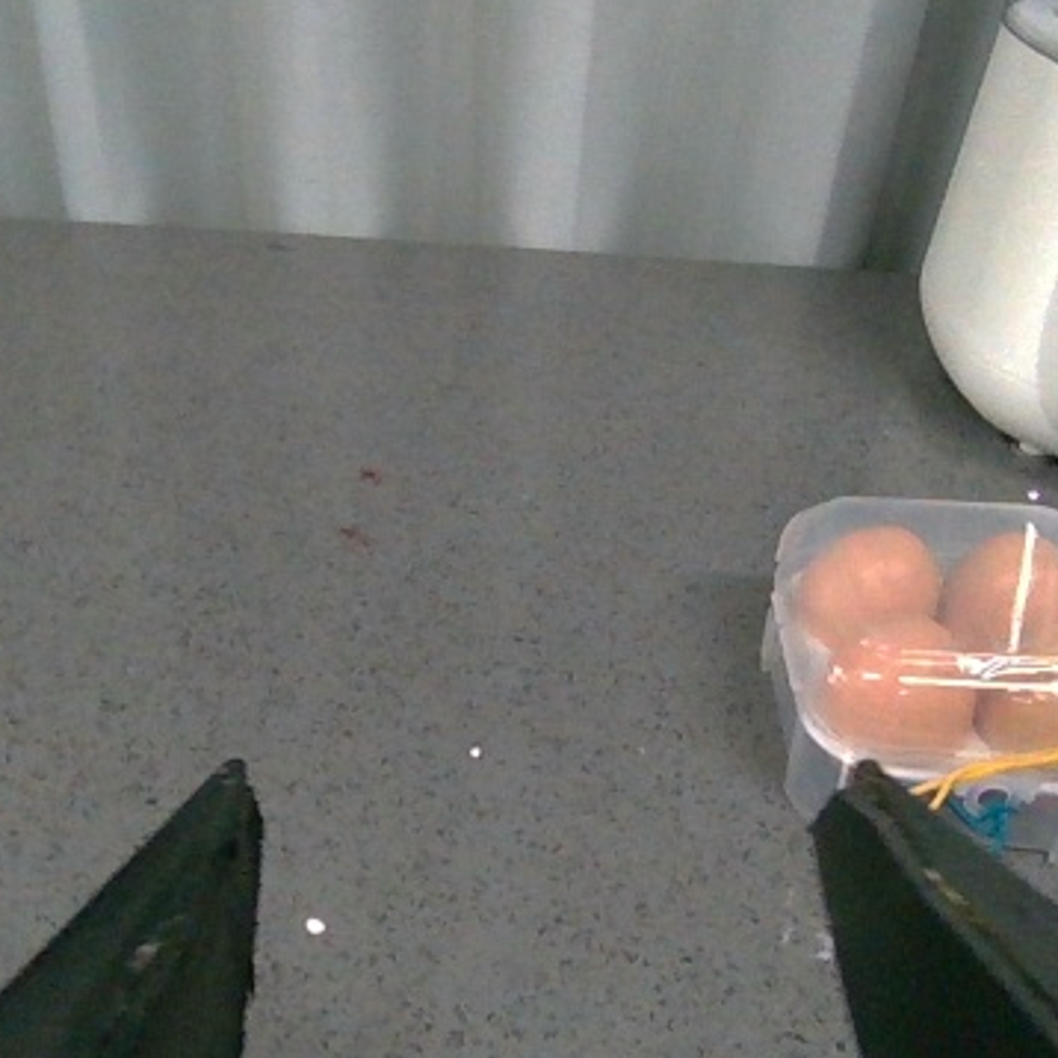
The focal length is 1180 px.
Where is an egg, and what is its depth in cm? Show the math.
Location: (879, 574)
Edge pixels: (794, 605), (935, 559)
Size in pixels = √((935 - 794)² + (605 - 559)²) = 148 px
Real size ≈ 4.5 cm
Depth = focal length · real size / size in pixels = 1180 · 4.5 / 148 = 35.9 cm
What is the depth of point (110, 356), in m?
0.600
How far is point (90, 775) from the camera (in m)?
0.358
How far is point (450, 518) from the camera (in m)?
0.482
